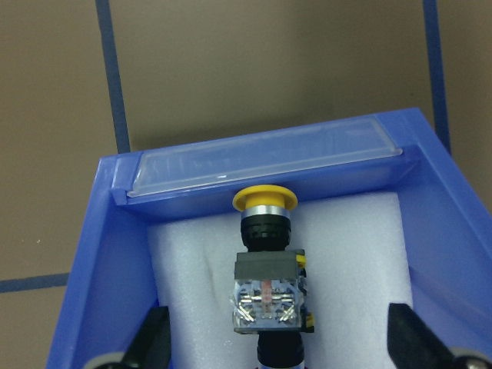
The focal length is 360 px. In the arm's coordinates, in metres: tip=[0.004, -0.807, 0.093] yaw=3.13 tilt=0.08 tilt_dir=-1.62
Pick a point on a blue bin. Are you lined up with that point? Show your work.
Blue bin: at (81, 300)
Going straight down, the gripper lands at: (271, 290)
Offset right in the image ≈ -0.089 m
Offset up in the image ≈ 0.005 m, after correcting for the viewing angle (in raw pixels, the point is below the landing spot)
Image right, in the arm's axes = (cos(yaw), sin(yaw)) = (cos(3.13), sin(3.13)) = (-1.000, 0.012)
Image up, in the arm's axes = (-sin(yaw), cos(yaw)) = (-0.012, -1.000)
Move = offset right × image right + offset up × image up = -0.089 × (-1.000, 0.012) + 0.005 × (-0.012, -1.000) = (0.089, -0.006) m
New position = tip + move = (0.004, -0.807) + (0.089, -0.006) = (0.093, -0.813) m
Length of the move = √(0.089² + (-0.006)²) = 0.089 m
Lined up (within 0.02 m)? 0.089 ≥ 0.02, so no
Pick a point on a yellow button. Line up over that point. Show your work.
Yellow button: at (267, 257)
Going straight down, the gripper lands at: (271, 290)
Offset right in the image ≈ -0.002 m
Offset up in the image ≈ 0.017 m
Image right, in the arm's axes = (cos(yaw), sin(yaw)) = (cos(3.13), sin(3.13)) = (-1.000, 0.012)
Image up, in the arm's axes = (-sin(yaw), cos(yaw)) = (-0.012, -1.000)
Move = offset right × image right + offset up × image up = -0.002 × (-1.000, 0.012) + 0.017 × (-0.012, -1.000) = (0.002, -0.017) m
New position = tip + move = (0.004, -0.807) + (0.002, -0.017) = (0.006, -0.824) m
Length of the move = √(0.002² + (-0.017)²) = 0.017 m
Lined up before moving (within 0.02 m)? 0.017 < 0.02, so yes
